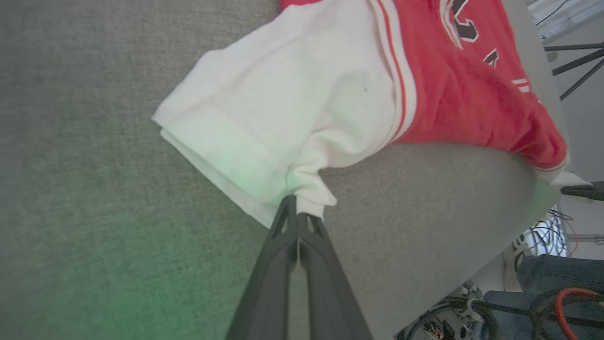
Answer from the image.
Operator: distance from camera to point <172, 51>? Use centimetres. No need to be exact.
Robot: 10
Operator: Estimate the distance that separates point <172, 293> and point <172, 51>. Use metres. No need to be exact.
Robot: 0.10
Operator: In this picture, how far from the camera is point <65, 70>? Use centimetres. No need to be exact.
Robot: 8
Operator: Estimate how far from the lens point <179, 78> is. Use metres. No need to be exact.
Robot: 0.10
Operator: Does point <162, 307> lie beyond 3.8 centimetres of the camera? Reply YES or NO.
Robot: YES
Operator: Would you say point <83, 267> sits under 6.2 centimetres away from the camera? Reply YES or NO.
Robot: NO
